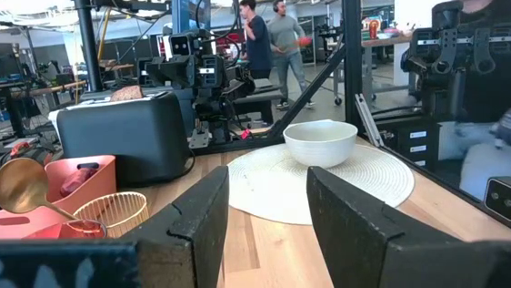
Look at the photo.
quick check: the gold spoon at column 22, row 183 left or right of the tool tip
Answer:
Confirmed: left.
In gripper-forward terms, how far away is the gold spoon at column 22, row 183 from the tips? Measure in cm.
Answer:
Looks like 14.3 centimeters.
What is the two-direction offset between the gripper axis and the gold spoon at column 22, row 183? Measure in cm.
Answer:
You'd move 21.8 centimeters to the left and 8.9 centimeters down.
